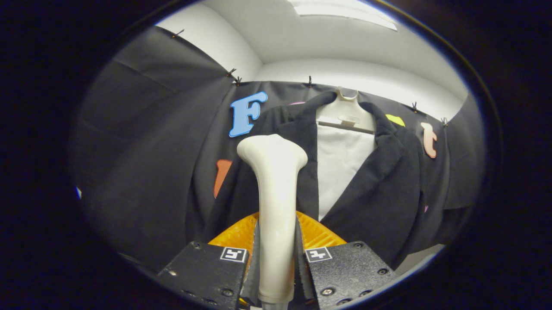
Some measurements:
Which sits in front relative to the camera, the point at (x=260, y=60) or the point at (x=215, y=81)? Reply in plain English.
When the point at (x=260, y=60) and the point at (x=215, y=81) are compared by distance to the camera, the closer is the point at (x=215, y=81).

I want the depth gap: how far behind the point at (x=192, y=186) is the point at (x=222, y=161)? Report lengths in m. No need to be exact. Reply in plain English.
Relative to the point at (x=192, y=186), the point at (x=222, y=161) is further back by 0.11 meters.

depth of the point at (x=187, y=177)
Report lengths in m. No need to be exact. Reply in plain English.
Seen from the camera, the point at (x=187, y=177) lies at a depth of 0.59 meters.

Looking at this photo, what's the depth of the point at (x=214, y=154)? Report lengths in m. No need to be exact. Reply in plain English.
The camera is separated from the point at (x=214, y=154) by 0.72 meters.

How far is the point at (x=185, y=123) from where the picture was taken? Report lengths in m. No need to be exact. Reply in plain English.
From the viewpoint of this photo, the point at (x=185, y=123) is 0.61 meters away.

